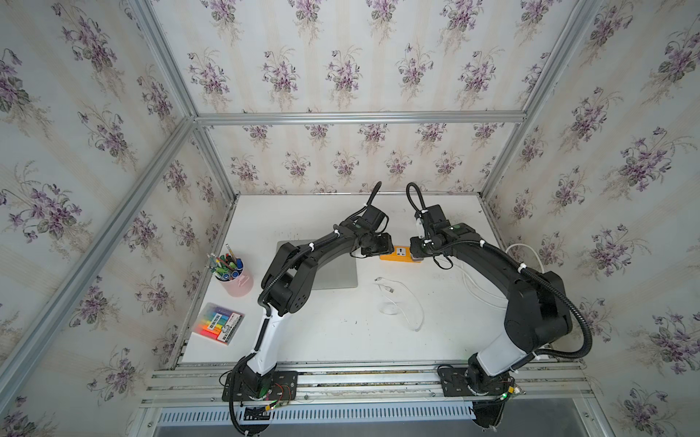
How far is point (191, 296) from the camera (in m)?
0.950
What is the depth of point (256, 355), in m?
0.611
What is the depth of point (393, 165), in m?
1.166
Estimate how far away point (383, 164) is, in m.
1.158
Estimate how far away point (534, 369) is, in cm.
78.3
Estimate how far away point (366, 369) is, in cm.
77.3
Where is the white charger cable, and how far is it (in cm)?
(393, 290), 92.3 cm
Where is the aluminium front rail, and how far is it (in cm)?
(319, 383), 75.3 cm
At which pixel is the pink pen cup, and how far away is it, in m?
(229, 270), 0.838 m
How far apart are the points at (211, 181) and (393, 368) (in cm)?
97.3
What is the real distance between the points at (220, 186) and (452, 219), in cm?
100.9
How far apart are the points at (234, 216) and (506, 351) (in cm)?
105.2
